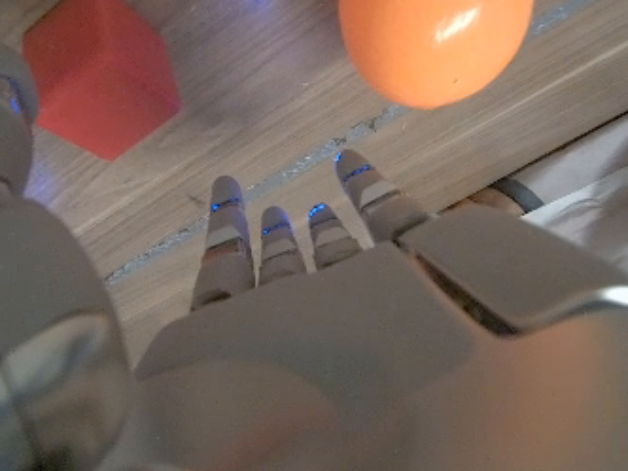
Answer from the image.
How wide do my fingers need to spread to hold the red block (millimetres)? 54mm
